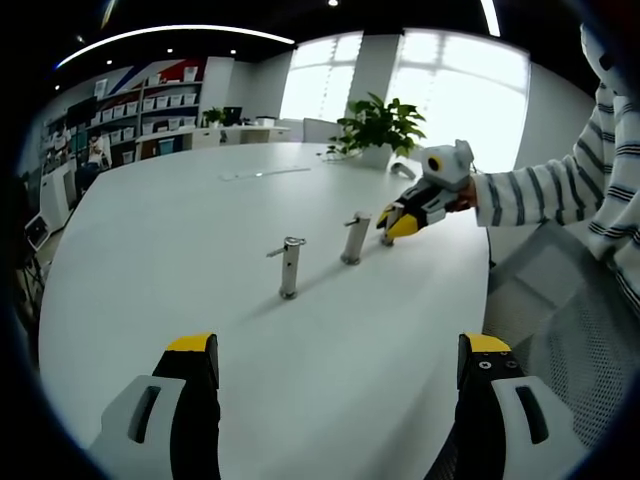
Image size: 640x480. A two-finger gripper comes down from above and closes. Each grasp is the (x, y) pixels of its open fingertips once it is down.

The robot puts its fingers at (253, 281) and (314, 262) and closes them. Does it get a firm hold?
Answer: Yes

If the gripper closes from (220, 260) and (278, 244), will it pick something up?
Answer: No

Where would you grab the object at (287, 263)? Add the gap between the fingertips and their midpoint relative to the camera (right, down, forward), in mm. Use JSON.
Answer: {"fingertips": [[257, 291], [307, 252]], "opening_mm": 70, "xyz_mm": [-43, 22, 185]}

